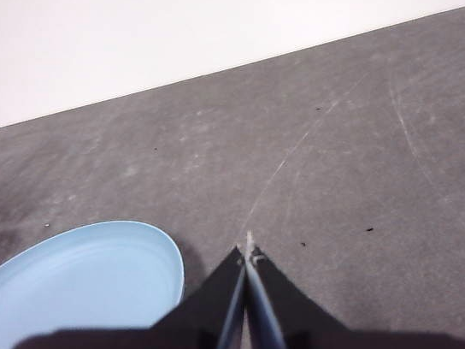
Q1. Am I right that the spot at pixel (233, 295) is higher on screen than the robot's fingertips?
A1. no

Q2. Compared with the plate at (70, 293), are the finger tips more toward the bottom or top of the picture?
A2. top

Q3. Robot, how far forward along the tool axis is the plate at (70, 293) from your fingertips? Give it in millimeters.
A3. 148 mm

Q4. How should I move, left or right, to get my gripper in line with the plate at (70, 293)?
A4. left

